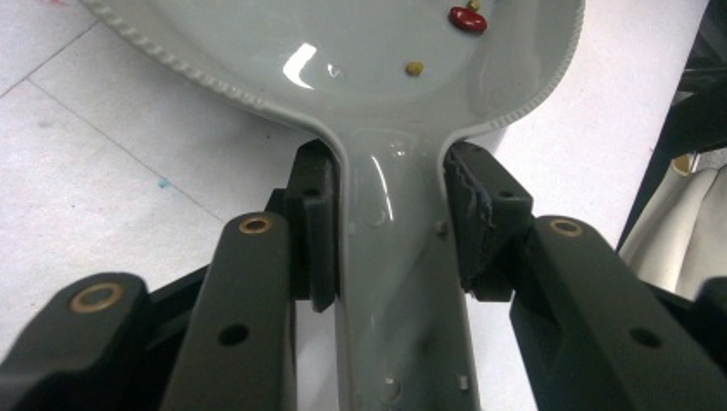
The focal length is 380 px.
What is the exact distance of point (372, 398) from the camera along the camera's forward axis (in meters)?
0.078

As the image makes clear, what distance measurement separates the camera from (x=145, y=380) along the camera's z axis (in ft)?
0.199

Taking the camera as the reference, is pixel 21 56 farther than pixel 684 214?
No

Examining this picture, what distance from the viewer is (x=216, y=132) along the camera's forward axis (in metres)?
0.112

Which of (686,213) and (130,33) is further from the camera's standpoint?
(686,213)

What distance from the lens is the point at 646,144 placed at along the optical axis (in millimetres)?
186

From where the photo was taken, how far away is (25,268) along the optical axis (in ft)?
0.299

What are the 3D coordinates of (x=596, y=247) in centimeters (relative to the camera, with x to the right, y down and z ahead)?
(4.5, 0.8, 7.2)

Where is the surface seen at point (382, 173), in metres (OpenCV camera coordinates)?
(0.005, -0.008, 0.098)

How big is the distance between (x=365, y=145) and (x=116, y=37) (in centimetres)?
7.8

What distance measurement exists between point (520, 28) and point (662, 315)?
119 mm

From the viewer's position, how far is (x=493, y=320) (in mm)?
137

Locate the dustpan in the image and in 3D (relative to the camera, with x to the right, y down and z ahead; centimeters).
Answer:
[344, 50], at (-0.6, -5.2, 12.5)

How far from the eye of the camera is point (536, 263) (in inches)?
2.95

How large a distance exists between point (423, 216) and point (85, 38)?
0.105 metres

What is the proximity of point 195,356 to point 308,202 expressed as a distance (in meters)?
0.038

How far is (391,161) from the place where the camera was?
0.327ft

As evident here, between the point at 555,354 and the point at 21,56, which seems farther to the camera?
the point at 21,56
